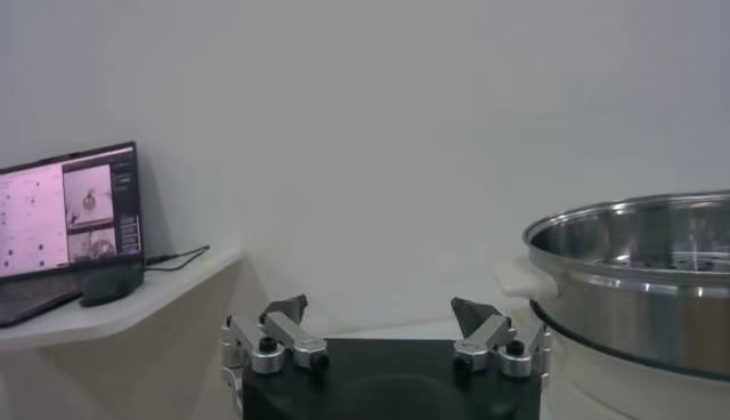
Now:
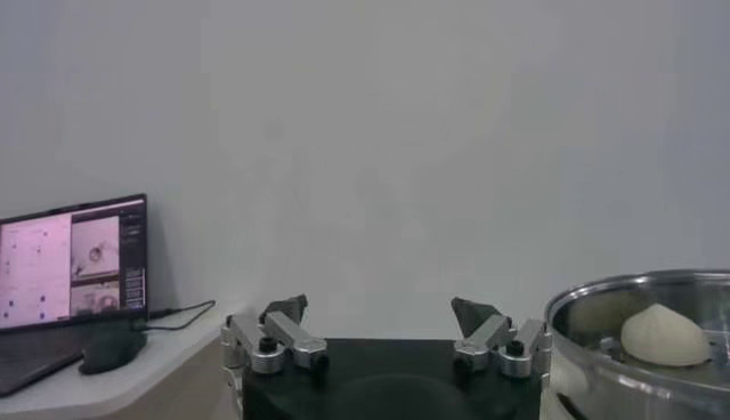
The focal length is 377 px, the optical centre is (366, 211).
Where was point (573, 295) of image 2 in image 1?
[553, 220]
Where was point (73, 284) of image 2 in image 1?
[69, 232]
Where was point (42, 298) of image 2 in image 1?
[41, 247]
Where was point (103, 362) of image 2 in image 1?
[102, 294]
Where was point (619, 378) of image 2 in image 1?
[590, 279]
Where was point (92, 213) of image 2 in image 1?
[83, 163]
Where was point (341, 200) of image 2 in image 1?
[331, 143]
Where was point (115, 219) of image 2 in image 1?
[106, 168]
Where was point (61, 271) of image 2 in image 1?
[56, 220]
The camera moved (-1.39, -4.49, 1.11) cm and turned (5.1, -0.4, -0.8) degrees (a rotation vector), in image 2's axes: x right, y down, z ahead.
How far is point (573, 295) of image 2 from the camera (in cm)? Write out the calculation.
In image 1: (553, 220)
Lens distortion: small
Without the rotation = (553, 220) rotated by (-5.1, 0.4, 0.8) degrees = (557, 256)
Disparity in y = 256 − 295 = -39 px
Pixels from centre = 256 − 211 = 45 px
Depth = (focal length × move down − pixels from centre × move ahead) ÷ disparity = (377 × (-4.49) − 45 × 1.11) ÷ (-39) = (-1692.73 − 49.95) ÷ (-39) = -1742.68 ÷ (-39) = 44.7 cm
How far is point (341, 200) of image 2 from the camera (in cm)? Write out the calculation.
In image 1: (331, 143)
Lens distortion: small
Without the rotation = (331, 143) rotated by (-5.1, 0.4, 0.8) degrees = (335, 177)
Disparity in y = 177 − 200 = -23 px
Pixels from centre = 177 − 211 = -34 px
Depth = (focal length × move down − pixels from centre × move ahead) ÷ disparity = (377 × (-4.49) − (-34) × 1.11) ÷ (-23) = (-1692.73 − (-37.74)) ÷ (-23) = -1654.99 ÷ (-23) = 72.0 cm
